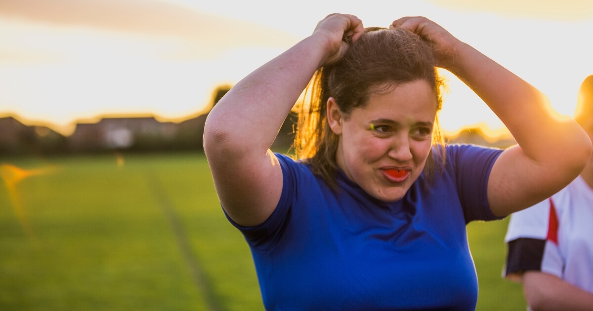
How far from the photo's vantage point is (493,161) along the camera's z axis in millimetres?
2033

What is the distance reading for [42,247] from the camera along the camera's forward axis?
9055 mm

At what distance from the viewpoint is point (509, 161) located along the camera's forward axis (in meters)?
2.00

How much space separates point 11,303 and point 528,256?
522 cm

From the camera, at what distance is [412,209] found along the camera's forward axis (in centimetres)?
192

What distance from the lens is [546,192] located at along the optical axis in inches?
78.2

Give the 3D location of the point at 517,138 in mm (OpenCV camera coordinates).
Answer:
(800, -60, 2012)

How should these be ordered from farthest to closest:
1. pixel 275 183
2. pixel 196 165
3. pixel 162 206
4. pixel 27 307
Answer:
pixel 196 165 > pixel 162 206 > pixel 27 307 > pixel 275 183

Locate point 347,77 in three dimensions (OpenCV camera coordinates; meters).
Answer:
(0.17, -0.27, 1.90)

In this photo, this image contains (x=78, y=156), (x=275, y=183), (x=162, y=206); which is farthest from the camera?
(x=78, y=156)

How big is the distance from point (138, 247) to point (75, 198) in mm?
9772

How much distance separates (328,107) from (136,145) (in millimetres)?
58793

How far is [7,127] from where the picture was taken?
47.8m

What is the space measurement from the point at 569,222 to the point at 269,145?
1.50 m

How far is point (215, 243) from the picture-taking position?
9156mm

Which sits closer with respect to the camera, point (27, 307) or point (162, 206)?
point (27, 307)

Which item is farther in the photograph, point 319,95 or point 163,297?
point 163,297

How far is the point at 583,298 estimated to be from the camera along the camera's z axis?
7.39ft

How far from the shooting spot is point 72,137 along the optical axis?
55.7 meters

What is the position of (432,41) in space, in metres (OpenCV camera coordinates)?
(0.50, -0.42, 2.04)

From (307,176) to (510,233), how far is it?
120 centimetres

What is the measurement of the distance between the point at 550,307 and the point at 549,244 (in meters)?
0.26
